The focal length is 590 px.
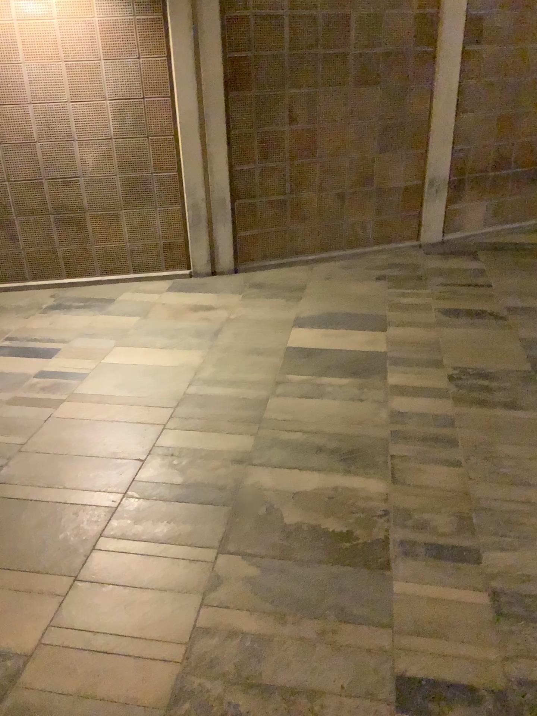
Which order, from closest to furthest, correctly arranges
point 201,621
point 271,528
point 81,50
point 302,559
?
point 201,621
point 302,559
point 271,528
point 81,50

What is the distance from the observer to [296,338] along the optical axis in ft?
12.1

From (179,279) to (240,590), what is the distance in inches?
122

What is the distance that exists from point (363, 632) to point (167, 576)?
0.67 metres

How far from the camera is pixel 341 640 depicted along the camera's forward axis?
1760mm

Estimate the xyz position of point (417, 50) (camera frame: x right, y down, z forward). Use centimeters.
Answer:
(115, -231, 457)

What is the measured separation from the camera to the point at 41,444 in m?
2.72

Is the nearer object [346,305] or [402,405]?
[402,405]

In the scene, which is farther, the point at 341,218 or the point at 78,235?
the point at 341,218

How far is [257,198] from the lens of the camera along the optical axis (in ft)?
15.3

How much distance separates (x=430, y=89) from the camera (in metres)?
4.71

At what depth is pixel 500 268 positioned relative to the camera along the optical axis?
468cm

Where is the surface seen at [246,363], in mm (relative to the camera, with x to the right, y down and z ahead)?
(-122, 77, 3400)

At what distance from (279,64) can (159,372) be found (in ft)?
8.16

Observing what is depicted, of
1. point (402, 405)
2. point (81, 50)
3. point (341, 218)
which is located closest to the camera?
point (402, 405)

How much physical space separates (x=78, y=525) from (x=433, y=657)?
1325 mm

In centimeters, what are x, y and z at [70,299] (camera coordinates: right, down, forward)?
(-146, -38, 438)

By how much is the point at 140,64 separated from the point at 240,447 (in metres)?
2.88

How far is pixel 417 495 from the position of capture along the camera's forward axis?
7.67 feet

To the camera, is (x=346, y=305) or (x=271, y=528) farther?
(x=346, y=305)

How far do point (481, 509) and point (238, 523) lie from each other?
36.4 inches

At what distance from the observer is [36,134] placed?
4156 mm

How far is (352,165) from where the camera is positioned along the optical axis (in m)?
4.77
